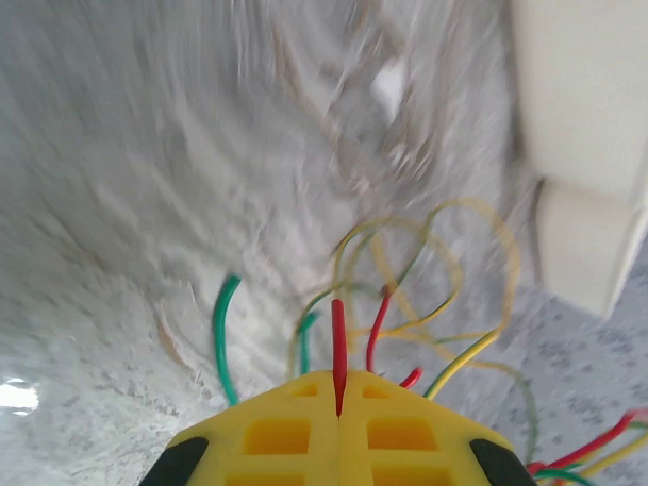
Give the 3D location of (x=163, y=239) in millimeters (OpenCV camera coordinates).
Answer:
(-39, -1, 101)

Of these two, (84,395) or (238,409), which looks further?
(84,395)

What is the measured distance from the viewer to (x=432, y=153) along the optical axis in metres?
0.19

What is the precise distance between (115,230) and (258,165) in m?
0.04

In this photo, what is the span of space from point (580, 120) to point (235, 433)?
0.23m

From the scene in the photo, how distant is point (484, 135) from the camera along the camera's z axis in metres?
0.23

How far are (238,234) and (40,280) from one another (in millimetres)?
49

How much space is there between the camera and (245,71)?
0.10 metres

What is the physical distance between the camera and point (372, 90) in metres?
0.14

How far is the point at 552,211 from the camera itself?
1.120ft

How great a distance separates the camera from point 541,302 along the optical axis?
0.56 m

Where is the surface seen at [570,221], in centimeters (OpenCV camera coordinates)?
(20.1, -1.7, 33.4)

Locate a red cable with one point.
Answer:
(338, 345)

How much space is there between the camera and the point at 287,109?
0.12 m

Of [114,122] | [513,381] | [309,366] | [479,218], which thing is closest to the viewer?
[114,122]

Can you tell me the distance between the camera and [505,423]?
0.65m

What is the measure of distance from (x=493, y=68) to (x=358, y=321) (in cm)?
14.5

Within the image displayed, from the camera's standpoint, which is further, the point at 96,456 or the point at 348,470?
the point at 96,456
